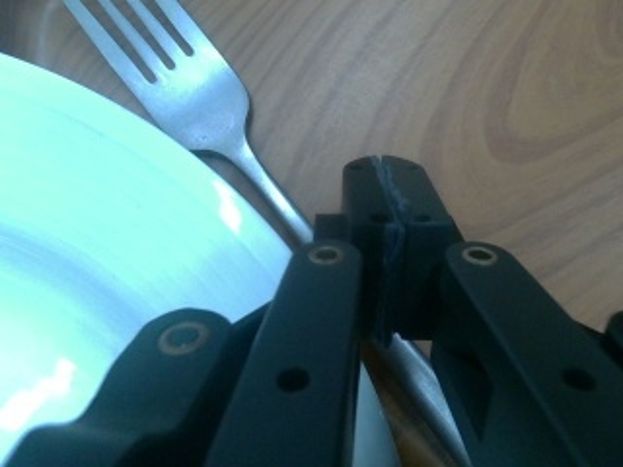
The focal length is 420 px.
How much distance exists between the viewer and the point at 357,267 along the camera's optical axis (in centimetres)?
7.4

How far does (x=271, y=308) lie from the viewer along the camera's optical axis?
0.07 metres

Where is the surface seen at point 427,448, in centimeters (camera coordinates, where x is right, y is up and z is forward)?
(2.9, -5.5, 10.4)

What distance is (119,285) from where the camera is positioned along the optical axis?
0.278 feet

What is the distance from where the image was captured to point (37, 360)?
3.98 inches

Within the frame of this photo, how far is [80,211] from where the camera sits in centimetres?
8.3

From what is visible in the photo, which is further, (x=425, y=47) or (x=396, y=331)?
(x=425, y=47)

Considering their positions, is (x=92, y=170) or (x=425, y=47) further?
(x=425, y=47)

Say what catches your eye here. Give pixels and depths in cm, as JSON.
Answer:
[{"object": "fork", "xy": [193, 92], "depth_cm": 10.9}]

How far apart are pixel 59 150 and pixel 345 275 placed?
2.27 inches

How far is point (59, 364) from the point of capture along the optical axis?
3.96 inches

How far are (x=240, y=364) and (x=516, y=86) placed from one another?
9.9 cm

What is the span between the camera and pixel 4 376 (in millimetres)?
102

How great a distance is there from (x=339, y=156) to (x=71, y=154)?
58 millimetres

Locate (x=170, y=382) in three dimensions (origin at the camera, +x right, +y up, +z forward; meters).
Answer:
(-0.018, -0.019, 0.056)

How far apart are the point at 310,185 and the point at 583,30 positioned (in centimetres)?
8.7

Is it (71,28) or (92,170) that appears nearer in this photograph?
(92,170)

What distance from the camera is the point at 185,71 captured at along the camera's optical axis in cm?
11.0
